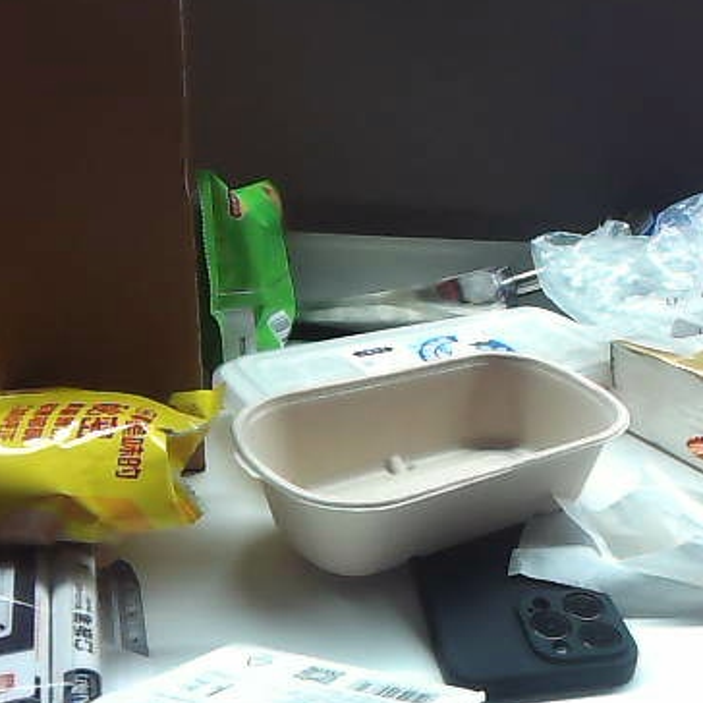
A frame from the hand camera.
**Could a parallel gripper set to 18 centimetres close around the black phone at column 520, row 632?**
Yes

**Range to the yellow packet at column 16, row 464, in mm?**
330 millimetres

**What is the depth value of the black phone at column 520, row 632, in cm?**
36 centimetres

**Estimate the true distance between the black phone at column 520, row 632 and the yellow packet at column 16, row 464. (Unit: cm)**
20 centimetres

